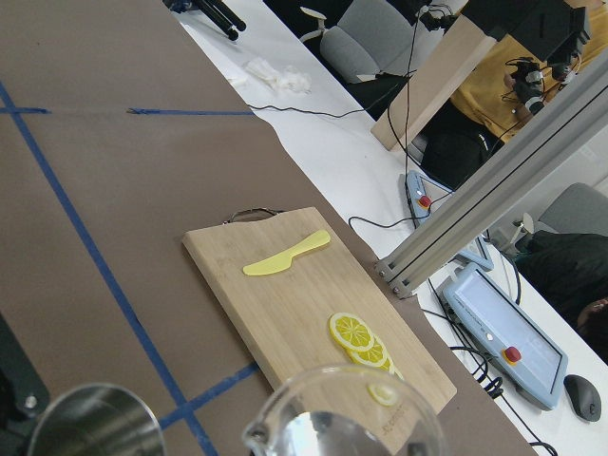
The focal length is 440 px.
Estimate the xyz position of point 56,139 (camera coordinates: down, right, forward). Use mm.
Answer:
(-104, -295, 521)

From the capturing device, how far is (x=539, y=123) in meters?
0.504

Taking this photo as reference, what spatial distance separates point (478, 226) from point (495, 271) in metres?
0.628

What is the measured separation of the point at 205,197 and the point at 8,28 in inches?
14.39

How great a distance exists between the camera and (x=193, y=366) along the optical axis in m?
0.422

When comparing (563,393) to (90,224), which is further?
(563,393)

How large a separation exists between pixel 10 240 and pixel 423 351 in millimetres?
496

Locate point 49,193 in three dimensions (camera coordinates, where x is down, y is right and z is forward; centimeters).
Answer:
(-3.5, -27.1, 46.6)

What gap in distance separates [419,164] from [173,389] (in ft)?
3.833

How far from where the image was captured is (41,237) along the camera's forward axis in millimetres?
427

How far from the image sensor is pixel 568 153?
493 mm

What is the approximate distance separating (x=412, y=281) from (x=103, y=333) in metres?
0.420

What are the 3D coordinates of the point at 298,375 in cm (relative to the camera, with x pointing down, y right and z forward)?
(15.1, -0.6, 44.5)

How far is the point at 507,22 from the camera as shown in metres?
1.059

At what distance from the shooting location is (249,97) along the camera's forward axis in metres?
1.075

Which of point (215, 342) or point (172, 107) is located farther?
point (172, 107)

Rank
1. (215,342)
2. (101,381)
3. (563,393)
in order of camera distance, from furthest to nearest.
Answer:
(563,393)
(215,342)
(101,381)

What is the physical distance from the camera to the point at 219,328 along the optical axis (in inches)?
18.35

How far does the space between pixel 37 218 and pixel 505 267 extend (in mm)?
1101

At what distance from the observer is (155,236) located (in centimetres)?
50.3

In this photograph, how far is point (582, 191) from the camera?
189.3 centimetres

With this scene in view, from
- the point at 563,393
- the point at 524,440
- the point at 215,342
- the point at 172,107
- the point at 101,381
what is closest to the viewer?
the point at 101,381
